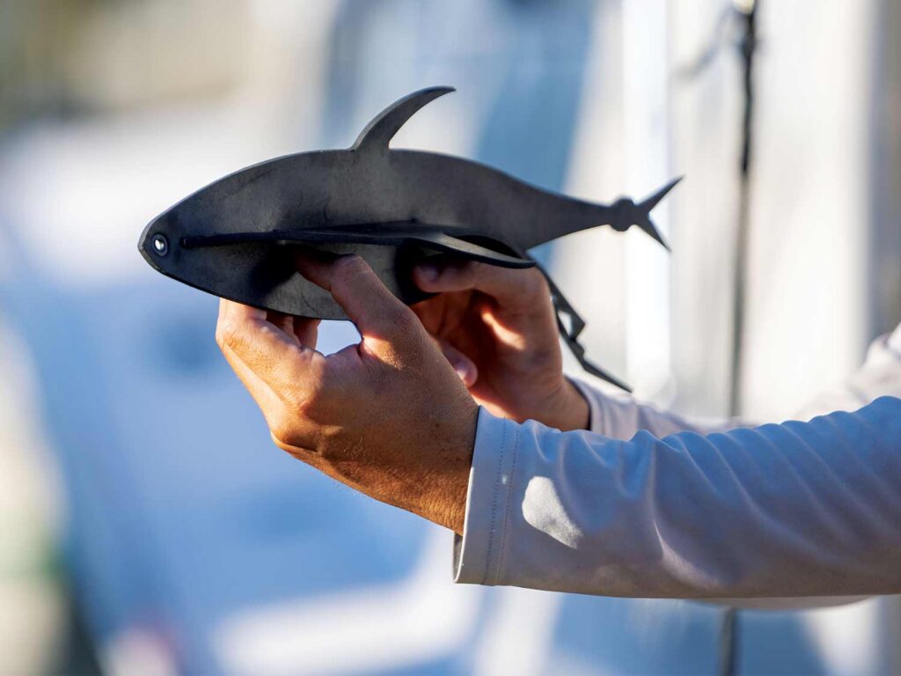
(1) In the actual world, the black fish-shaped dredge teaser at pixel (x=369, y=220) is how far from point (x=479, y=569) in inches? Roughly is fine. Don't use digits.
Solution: Eight inches.
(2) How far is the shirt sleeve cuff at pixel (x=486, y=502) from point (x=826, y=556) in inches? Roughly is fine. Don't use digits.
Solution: Seven inches.
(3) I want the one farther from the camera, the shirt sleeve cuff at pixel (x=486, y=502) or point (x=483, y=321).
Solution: Point (x=483, y=321).
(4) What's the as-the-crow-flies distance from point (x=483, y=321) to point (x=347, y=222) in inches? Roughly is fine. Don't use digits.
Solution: Seven inches.
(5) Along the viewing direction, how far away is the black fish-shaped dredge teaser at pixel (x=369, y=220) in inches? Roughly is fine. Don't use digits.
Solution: Thirty-one inches.
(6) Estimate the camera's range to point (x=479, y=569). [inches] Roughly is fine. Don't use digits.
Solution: Twenty-eight inches.
